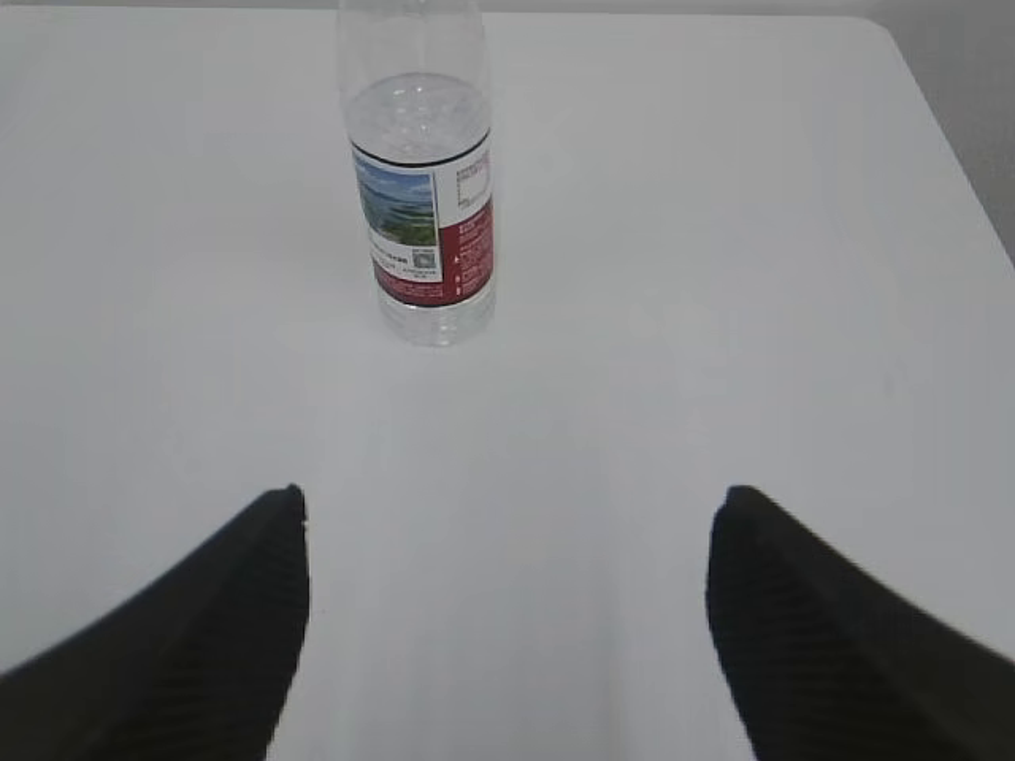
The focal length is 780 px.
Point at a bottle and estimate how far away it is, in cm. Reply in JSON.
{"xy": [414, 87], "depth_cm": 28.5}
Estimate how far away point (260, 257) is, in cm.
41.9
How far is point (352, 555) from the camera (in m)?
0.319
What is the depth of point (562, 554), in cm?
32.3
